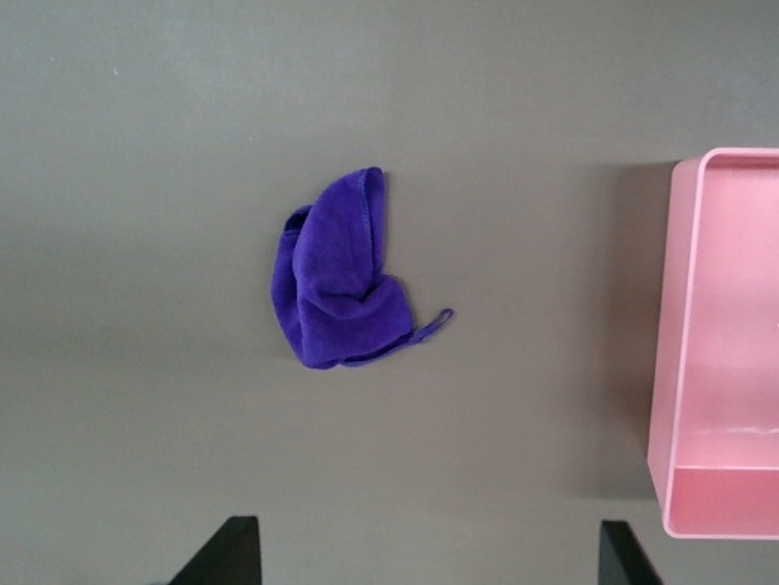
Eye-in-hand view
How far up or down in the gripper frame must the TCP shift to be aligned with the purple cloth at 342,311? 31 millimeters up
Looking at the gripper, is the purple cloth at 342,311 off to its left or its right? left
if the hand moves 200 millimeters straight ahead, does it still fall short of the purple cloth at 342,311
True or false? true
